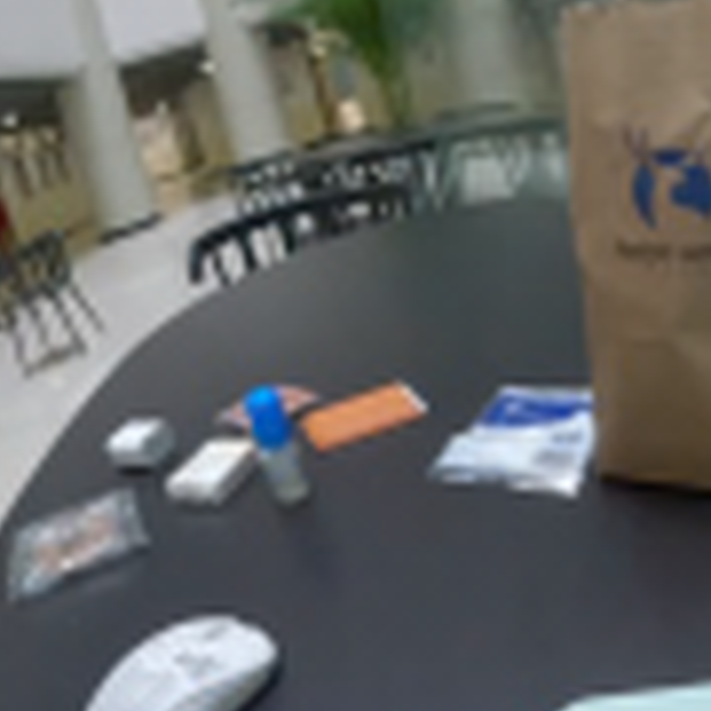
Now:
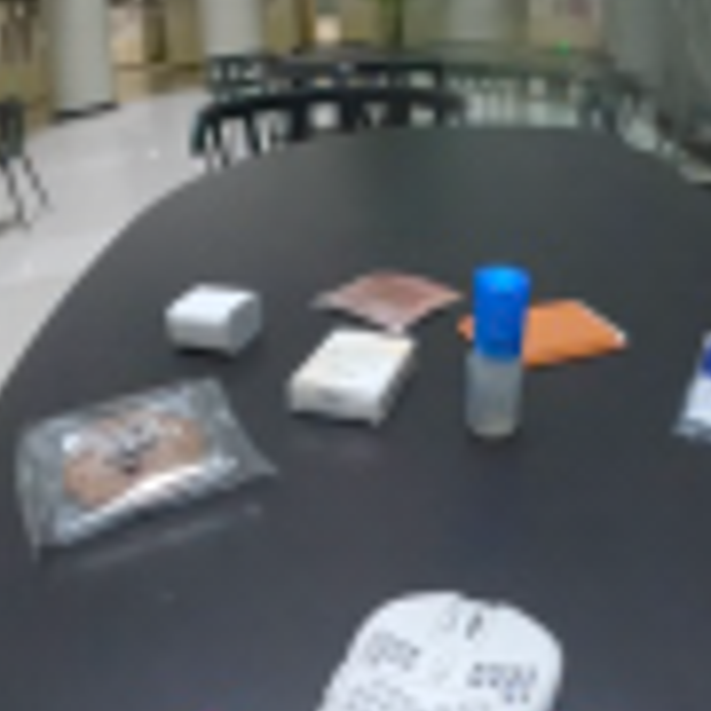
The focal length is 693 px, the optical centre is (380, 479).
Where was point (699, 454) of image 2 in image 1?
[439, 491]
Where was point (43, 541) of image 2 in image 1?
[15, 597]
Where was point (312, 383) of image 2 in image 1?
[180, 483]
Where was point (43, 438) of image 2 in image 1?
[25, 536]
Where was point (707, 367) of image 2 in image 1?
[488, 416]
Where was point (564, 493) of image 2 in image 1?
[317, 534]
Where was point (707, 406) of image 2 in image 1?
[460, 451]
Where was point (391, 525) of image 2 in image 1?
[203, 567]
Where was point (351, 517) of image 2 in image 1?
[183, 565]
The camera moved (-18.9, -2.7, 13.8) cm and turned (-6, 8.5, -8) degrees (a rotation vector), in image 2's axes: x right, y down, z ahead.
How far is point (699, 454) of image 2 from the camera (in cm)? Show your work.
In image 1: (439, 491)
Lens distortion: too large to triangulate
Depth by eye: about 32.1 cm
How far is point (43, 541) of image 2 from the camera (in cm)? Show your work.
In image 1: (15, 597)
Lens distortion: too large to triangulate
Depth by eye: about 27.1 cm
